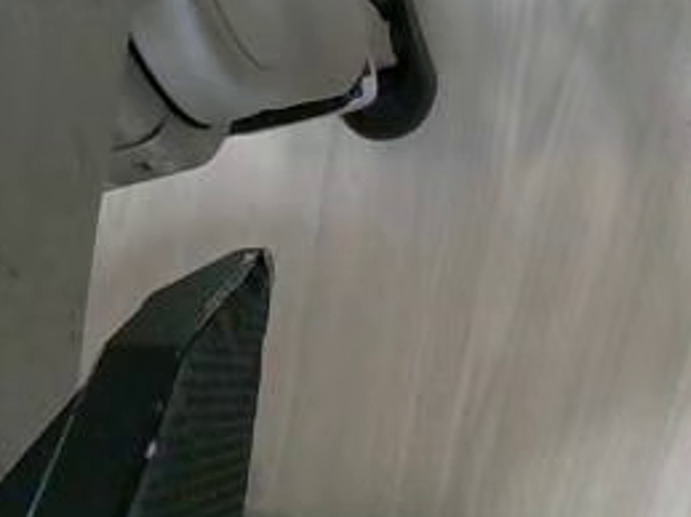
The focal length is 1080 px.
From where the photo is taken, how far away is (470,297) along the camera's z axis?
2.043ft

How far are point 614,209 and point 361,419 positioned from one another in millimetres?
196

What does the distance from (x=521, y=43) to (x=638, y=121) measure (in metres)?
0.078

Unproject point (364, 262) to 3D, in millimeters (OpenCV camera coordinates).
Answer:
(12, 1, 623)

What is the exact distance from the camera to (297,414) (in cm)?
66.1

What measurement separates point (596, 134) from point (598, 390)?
156mm

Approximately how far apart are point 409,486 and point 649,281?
19.2 centimetres

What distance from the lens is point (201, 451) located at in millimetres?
89

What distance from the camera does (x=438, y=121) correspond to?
0.589m

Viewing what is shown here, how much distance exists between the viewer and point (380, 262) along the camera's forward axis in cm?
62.2

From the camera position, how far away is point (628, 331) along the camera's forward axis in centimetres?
61.8

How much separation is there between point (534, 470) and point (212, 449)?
59.0 cm

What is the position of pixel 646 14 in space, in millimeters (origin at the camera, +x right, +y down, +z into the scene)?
(159, -129, 549)

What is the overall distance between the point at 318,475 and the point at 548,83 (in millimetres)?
275

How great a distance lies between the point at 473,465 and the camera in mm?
660

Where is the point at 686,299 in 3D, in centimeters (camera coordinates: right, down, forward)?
(19.6, 2.4, 60.7)

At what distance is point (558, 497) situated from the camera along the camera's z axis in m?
0.662

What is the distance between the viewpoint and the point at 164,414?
0.083 metres
